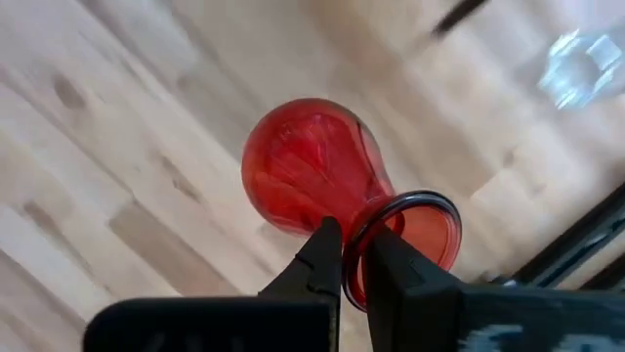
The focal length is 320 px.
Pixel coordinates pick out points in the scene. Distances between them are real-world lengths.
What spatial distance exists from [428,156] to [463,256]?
0.338 ft

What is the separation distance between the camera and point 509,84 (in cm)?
27.7

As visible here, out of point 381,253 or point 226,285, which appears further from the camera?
point 226,285

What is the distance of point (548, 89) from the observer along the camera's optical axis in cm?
27.8

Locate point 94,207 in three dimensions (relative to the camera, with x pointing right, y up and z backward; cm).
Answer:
(-20.9, -3.0, -29.2)

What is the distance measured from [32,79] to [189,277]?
22.3cm

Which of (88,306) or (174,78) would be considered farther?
(88,306)

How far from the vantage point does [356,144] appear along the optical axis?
5.33 inches

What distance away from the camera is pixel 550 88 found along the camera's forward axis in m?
0.278

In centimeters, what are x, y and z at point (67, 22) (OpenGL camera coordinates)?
(-21.5, 13.1, -26.8)

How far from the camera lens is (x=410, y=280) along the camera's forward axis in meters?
0.064

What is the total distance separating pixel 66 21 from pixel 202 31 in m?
0.116

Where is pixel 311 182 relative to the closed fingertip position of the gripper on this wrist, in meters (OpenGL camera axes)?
(-0.014, 0.016, -0.020)

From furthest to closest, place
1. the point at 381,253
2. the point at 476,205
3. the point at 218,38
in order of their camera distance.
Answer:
the point at 476,205, the point at 218,38, the point at 381,253

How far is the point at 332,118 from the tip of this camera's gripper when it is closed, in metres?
0.054

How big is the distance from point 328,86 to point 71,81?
226 mm

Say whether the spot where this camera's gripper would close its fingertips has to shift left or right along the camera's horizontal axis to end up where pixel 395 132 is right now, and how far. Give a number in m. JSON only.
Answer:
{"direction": "right", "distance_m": 0.059}

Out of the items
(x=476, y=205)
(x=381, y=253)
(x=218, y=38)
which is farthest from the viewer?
(x=476, y=205)

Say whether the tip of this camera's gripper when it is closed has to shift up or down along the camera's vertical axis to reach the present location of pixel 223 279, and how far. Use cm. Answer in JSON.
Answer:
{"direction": "down", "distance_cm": 8.1}

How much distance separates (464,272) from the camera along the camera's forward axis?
304mm

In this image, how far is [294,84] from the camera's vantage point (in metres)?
0.277

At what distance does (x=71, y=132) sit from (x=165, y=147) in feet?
0.280

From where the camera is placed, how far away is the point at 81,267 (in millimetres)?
300

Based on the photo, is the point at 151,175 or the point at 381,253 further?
the point at 151,175

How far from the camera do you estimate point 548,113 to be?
0.923ft

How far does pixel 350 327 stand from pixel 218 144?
0.712 feet

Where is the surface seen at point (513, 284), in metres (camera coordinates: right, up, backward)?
(0.183, -0.102, -0.294)
